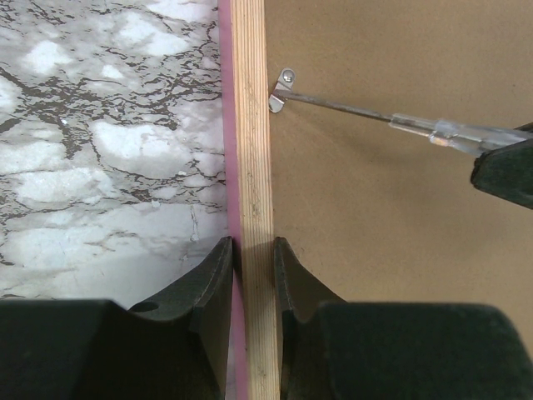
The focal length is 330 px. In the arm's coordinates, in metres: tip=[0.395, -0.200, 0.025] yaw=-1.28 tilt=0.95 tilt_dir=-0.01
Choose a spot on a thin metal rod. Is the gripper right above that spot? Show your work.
Thin metal rod: at (287, 95)
Going straight down, the gripper lands at: (254, 245)
Error right in the image ≈ 0.015 m
Error up in the image ≈ 0.070 m
Image right, in the arm's axes = (cos(yaw), sin(yaw)) = (cos(-1.28), sin(-1.28)) = (0.287, -0.958)
Image up, in the arm's axes = (-sin(yaw), cos(yaw)) = (0.958, 0.287)
Move = error right · image right + error up · image up = 0.015 · (0.287, -0.958) + 0.070 · (0.958, 0.287) = (0.071, 0.006) m
New position = tip + move = (0.395, -0.200) + (0.071, 0.006) = (0.466, -0.194) m
Distance to move = √(0.071² + 0.006²) = 0.071 m
Lined up (within 0.02 m)? 0.071 ≥ 0.02, so no
